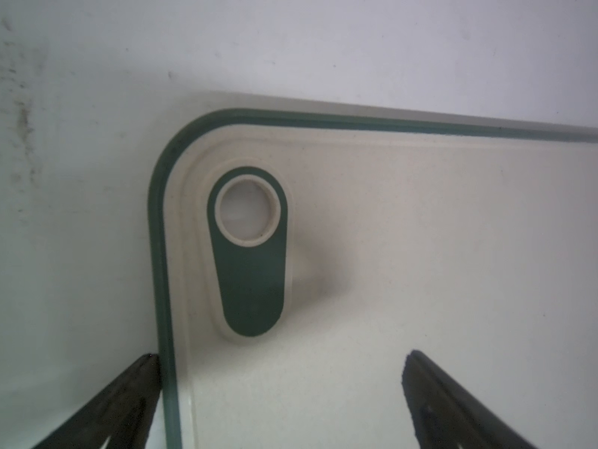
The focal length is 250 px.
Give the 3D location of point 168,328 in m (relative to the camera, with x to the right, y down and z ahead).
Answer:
(-0.051, 0.037, 0.094)

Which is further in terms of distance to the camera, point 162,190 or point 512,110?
point 512,110

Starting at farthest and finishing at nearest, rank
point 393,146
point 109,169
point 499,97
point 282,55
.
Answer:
1. point 499,97
2. point 393,146
3. point 282,55
4. point 109,169

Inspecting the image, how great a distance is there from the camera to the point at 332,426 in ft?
0.412

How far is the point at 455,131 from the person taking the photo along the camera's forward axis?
0.487 ft

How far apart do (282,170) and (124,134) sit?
0.198 ft

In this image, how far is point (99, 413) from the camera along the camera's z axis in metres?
0.063

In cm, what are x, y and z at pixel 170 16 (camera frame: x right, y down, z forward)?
(-4.8, -7.3, 9.0)

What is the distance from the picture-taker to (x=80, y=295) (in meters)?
0.084

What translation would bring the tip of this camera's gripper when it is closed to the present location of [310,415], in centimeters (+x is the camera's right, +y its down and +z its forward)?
(1.0, 3.5, 2.4)

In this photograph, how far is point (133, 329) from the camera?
0.298ft

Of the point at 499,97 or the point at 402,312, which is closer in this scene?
the point at 402,312

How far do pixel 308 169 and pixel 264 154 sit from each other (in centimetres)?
2.1

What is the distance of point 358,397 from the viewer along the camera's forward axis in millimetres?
131

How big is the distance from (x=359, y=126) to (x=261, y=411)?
0.130 m

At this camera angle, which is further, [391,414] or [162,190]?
[391,414]

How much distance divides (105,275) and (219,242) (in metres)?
0.041

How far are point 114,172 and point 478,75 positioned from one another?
0.198 metres

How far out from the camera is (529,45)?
173mm

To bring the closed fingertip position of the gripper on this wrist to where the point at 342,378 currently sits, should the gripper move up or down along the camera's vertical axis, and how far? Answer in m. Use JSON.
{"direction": "down", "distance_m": 0.022}

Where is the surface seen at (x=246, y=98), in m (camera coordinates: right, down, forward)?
(-0.022, -0.048, 0.101)

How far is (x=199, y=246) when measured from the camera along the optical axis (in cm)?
9.7

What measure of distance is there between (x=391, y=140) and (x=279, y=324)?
0.101m

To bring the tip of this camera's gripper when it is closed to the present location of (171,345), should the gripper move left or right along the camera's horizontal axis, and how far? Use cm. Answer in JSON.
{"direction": "left", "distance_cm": 4.4}

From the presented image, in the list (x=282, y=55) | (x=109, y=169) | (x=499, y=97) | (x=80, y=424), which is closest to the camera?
(x=80, y=424)

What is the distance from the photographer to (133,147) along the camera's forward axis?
0.088m

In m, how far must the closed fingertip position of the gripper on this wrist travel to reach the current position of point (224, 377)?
0.029
